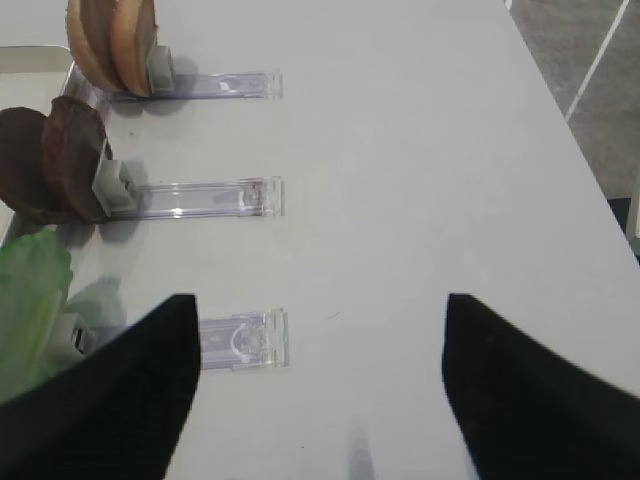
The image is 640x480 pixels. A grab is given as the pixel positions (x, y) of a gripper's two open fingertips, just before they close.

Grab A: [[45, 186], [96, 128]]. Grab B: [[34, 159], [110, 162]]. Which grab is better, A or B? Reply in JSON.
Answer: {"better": "B", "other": "too_narrow"}

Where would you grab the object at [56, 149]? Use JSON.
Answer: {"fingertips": [[27, 161], [116, 150]]}

